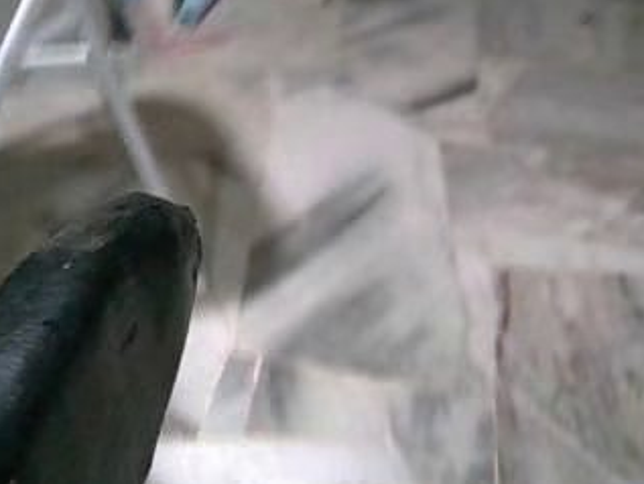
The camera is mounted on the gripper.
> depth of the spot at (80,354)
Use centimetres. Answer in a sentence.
I'd say 7.0 cm.
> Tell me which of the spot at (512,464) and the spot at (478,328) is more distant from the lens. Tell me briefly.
Farther: the spot at (478,328)
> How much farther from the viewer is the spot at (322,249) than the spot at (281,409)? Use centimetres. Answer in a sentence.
My estimate is 23.5 cm.
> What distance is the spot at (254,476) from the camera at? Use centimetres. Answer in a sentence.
Its depth is about 102.0 cm.
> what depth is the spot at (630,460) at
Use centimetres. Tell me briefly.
Close to 104.5 cm.
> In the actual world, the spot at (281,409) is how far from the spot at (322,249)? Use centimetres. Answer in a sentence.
My estimate is 31.7 cm.
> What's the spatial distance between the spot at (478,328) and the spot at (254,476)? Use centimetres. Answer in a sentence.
It comes to 39.3 cm.
